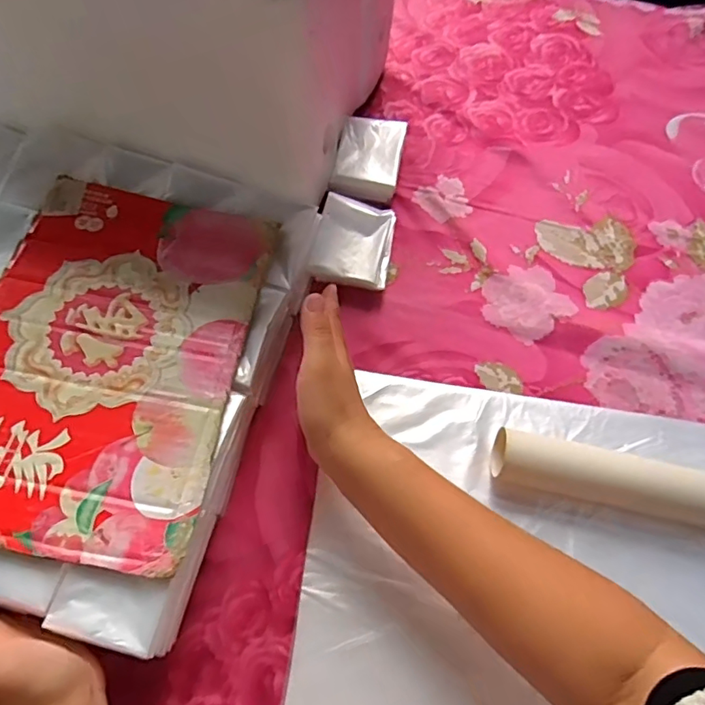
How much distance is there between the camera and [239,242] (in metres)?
0.43

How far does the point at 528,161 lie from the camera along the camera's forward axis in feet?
1.82

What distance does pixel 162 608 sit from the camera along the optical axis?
311mm

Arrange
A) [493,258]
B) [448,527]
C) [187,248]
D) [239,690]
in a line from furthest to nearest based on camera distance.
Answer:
[493,258] → [187,248] → [239,690] → [448,527]

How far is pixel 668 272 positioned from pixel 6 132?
639 millimetres

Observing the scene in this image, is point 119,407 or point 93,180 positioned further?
point 93,180

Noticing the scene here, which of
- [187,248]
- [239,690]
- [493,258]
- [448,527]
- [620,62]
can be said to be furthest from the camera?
[620,62]

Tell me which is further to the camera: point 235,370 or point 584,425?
point 584,425

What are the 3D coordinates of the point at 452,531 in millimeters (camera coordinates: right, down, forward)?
(58, 104, 304)

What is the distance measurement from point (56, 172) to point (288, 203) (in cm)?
20.2

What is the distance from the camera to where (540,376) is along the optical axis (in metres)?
0.46

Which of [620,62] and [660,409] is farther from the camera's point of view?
[620,62]

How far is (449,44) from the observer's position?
63.2 centimetres

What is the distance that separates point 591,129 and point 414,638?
1.791ft

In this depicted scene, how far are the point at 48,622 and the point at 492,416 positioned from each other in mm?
334

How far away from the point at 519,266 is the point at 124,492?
389 mm

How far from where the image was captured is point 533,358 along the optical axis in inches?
18.16

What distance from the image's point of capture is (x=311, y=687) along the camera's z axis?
341mm

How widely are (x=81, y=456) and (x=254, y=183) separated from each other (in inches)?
10.10

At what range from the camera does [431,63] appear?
0.62 metres

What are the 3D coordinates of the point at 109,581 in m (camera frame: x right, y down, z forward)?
(-0.145, 0.137, 0.312)

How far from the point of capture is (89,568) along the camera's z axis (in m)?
0.31

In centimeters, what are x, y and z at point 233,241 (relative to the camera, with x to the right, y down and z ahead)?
(-9.8, -9.1, 42.8)
